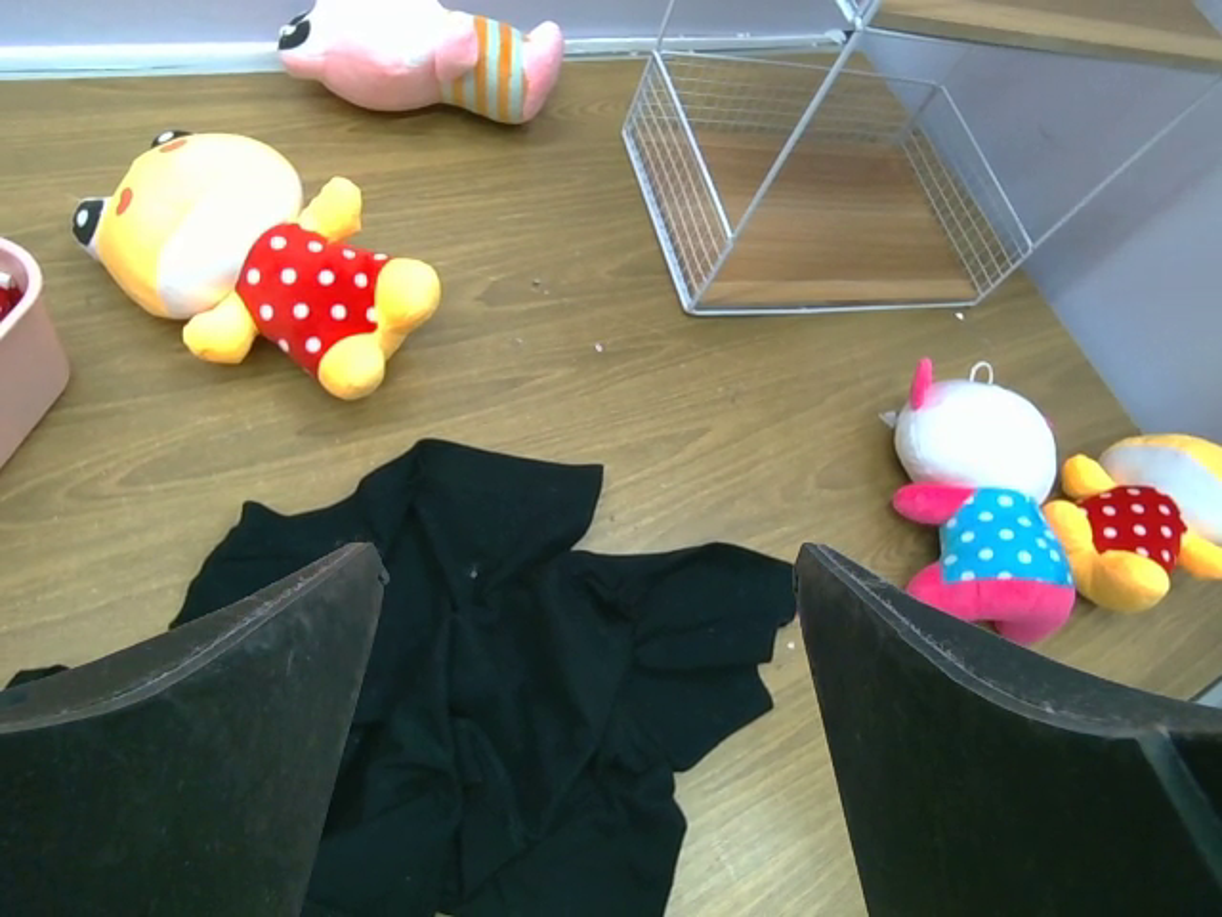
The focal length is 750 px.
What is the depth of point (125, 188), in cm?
40.6
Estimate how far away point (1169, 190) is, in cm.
65.5
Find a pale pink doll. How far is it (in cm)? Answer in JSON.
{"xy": [974, 444], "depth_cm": 51.3}
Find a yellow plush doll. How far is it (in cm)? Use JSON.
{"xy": [1142, 516], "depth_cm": 54.9}
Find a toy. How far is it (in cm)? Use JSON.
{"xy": [205, 237], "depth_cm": 40.3}
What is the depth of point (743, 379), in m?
0.57
